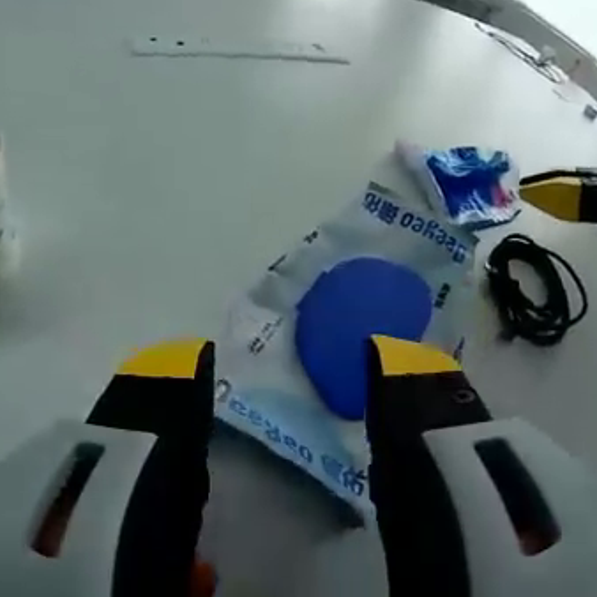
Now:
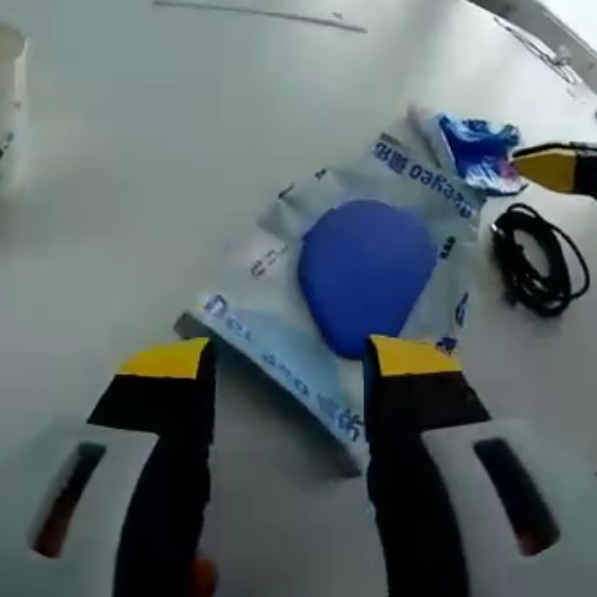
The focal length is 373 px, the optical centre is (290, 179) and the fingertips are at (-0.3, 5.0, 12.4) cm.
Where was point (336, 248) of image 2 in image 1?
[331, 311]
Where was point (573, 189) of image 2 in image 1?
[578, 218]
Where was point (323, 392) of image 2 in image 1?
[327, 453]
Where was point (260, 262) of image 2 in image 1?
[258, 338]
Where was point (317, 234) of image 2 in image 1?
[311, 299]
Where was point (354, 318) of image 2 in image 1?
[352, 379]
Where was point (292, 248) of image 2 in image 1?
[287, 318]
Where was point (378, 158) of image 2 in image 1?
[368, 209]
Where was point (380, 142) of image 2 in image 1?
[369, 192]
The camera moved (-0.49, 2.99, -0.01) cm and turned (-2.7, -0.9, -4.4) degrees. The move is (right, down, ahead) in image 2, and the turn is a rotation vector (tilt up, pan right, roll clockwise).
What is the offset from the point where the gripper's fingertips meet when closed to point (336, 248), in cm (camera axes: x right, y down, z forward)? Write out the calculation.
Same point in image 1: (331, 311)
Lens distortion: too large to triangulate
Estimated depth ≈ 20.0 cm
Right of the camera = (x - centre x) × depth / focal length = (336 - 290) × 20.0 / 373 = 2.5 cm
Down from the camera = (y - centre y) × depth / focal length = (248 - 179) × 20.0 / 373 = 3.7 cm
Offset = (right, down, depth) - fingertips = (2.5, 3.7, 20.0) - (-0.3, 5.0, 12.4) = (2.8, -1.3, 7.6) cm
If I closed now, would that point be between the fingertips? no
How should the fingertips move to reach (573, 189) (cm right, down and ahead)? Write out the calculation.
Same point in image 1: (578, 218)
Lens distortion: too large to triangulate
Estimated depth ≈ 20.0 cm
Right of the camera ≈ 19.2 cm
Down from the camera ≈ 0.7 cm
Offset = (right, down, depth) - fingertips = (19.2, 0.7, 20.0) - (-0.3, 5.0, 12.4) = (19.5, -4.3, 7.6) cm
If I closed now, would that point be between the fingertips? no
